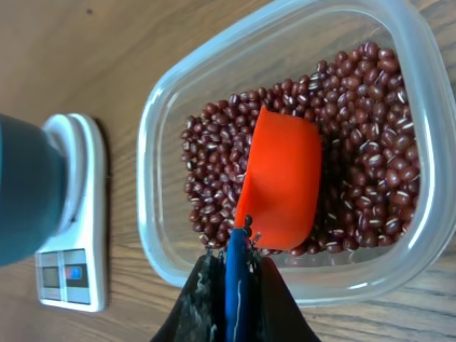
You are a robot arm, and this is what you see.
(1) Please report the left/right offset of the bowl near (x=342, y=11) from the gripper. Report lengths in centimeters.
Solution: Right by 4 centimeters
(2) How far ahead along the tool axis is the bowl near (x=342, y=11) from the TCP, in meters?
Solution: 0.07 meters
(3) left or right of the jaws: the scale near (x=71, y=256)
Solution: Left
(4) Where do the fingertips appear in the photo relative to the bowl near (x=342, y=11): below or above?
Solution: Below
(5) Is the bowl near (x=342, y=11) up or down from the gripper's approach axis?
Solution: Up
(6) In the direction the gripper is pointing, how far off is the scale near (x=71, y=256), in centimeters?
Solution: 22 centimeters
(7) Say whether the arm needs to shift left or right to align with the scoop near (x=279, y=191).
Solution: Right
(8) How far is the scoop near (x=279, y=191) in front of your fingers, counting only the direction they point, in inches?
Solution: 2 inches
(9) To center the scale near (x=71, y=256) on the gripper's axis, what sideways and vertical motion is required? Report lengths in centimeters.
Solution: Left by 19 centimeters / down by 19 centimeters
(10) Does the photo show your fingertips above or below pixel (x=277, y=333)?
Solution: Above
